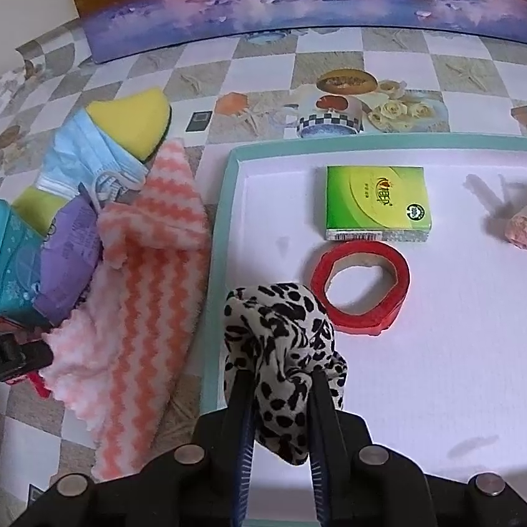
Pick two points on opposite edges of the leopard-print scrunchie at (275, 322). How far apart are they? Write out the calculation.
Actual size: about 6.0 cm
Edge pixels: (284, 282), (286, 463)
Apparent size = sqrt((286 - 284)^2 + (463 - 282)^2) = 181 px
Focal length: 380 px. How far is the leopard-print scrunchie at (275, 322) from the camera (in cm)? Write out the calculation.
Depth = focal length * actual size / apparent size = 380 * 6.0 / 181 = 12.6 cm
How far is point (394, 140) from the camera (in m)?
0.236
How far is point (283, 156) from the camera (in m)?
0.256
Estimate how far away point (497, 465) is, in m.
0.169
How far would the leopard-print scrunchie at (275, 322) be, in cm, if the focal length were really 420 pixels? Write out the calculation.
Depth = focal length * actual size / apparent size = 420 * 6.0 / 181 = 13.9 cm
